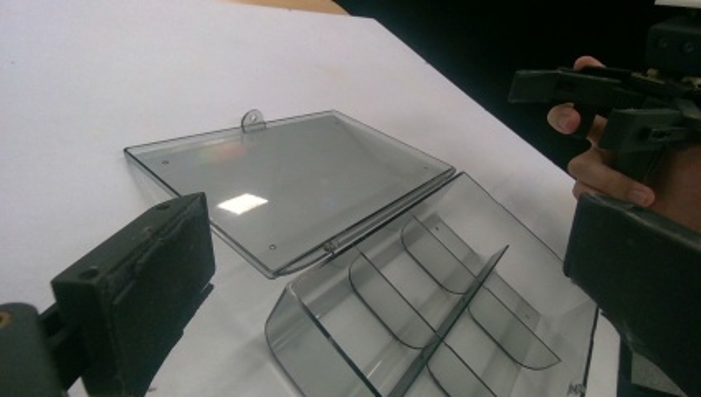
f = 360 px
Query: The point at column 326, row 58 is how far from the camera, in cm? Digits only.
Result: 41.2
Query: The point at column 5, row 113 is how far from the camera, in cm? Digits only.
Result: 18.5
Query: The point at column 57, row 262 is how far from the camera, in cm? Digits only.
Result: 14.9
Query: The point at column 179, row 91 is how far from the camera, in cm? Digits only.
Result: 25.9
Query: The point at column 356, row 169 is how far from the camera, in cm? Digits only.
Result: 29.0
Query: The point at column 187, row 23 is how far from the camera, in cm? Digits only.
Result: 33.0
